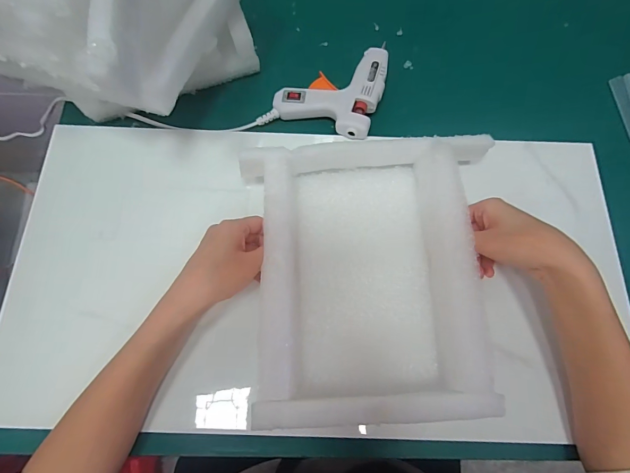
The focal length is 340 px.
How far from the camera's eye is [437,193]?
30.7cm

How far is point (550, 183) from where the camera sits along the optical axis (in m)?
0.367

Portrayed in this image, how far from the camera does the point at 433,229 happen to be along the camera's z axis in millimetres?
303

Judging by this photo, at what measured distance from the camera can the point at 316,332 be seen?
11.05 inches

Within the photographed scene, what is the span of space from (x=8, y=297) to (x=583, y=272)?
19.43 inches

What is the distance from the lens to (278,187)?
0.948 feet

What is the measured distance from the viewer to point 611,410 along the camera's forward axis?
10.23 inches

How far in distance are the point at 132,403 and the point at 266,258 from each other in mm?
153

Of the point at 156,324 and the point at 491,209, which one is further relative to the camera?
the point at 491,209

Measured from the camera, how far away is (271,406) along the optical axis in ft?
0.747

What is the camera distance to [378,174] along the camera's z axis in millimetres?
344

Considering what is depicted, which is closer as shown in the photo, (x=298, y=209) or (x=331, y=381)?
(x=331, y=381)

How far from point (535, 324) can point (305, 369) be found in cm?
22.4

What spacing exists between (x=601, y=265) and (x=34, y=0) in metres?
0.501

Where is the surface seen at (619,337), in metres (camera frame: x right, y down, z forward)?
(0.228, 0.076, 0.258)

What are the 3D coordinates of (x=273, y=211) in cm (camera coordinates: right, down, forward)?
(-3.4, -2.1, 28.2)

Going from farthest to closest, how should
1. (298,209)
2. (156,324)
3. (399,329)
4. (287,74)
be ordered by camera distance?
(287,74)
(298,209)
(399,329)
(156,324)

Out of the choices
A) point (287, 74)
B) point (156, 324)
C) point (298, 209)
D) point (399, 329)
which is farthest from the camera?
point (287, 74)

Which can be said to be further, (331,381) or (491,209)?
(491,209)

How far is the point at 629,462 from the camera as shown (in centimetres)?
25.3

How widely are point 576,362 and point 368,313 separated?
17.0 centimetres

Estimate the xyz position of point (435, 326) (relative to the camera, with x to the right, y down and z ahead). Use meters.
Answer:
(0.101, 0.075, 0.287)

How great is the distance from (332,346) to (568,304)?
188mm
